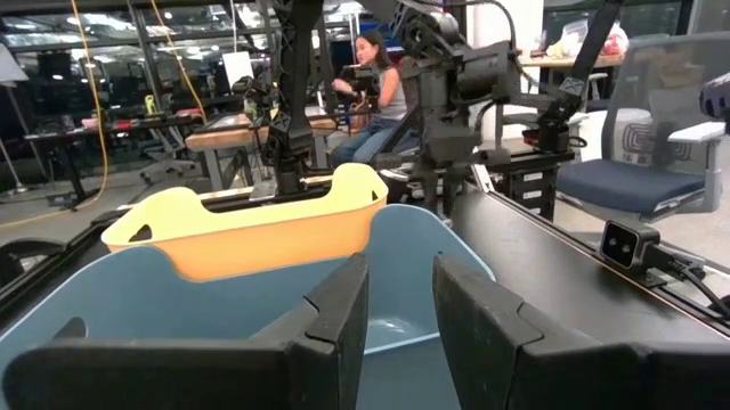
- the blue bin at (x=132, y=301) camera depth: 305 mm.
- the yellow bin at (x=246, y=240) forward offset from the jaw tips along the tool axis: 207 mm.
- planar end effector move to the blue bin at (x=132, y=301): Left by 207 mm; down by 121 mm.
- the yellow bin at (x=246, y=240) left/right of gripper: Left.
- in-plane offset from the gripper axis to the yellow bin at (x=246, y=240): Left by 121 mm; down by 86 mm.
